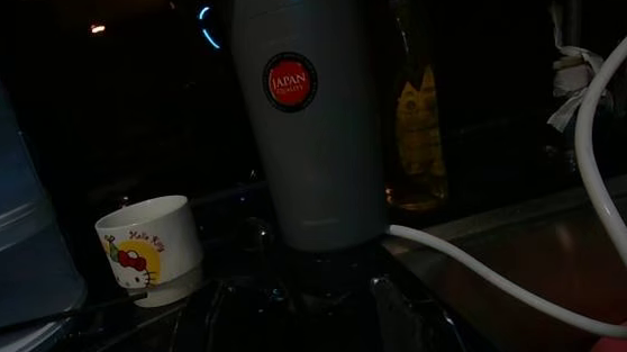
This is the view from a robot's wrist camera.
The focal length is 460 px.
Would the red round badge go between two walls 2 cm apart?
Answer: no
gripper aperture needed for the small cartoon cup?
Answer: That'd be about 7.9 cm.
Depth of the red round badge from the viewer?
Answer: The red round badge sits about 38.9 cm away.
